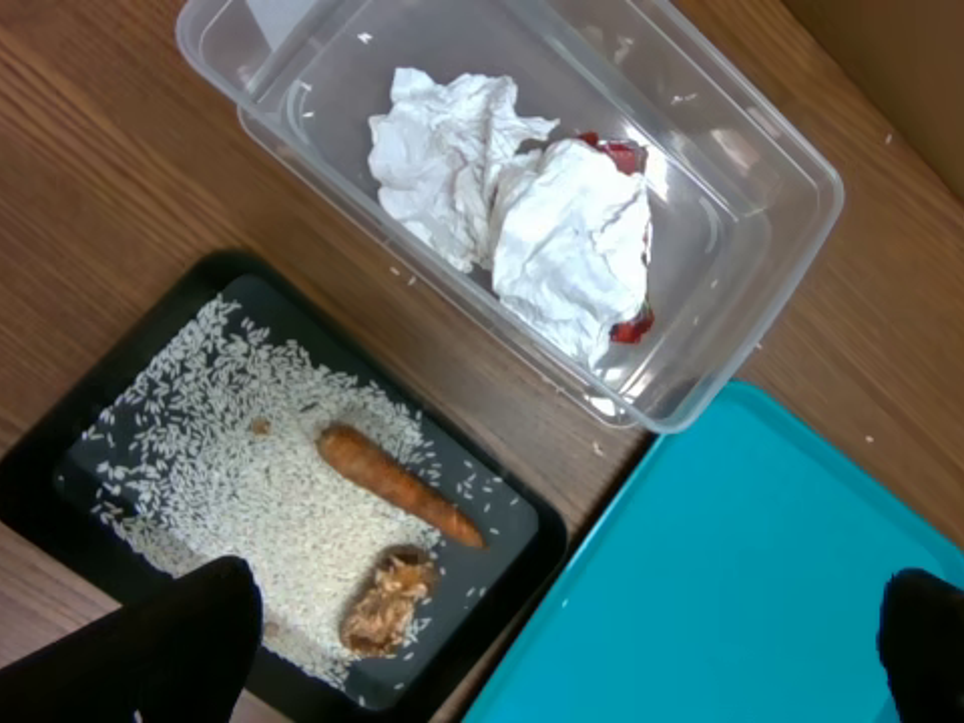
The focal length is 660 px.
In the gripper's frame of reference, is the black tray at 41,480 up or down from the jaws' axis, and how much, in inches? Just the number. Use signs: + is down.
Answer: 5.7
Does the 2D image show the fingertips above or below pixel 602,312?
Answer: below
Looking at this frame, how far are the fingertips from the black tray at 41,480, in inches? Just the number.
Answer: 15.8
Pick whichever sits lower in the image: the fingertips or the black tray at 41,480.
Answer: the fingertips
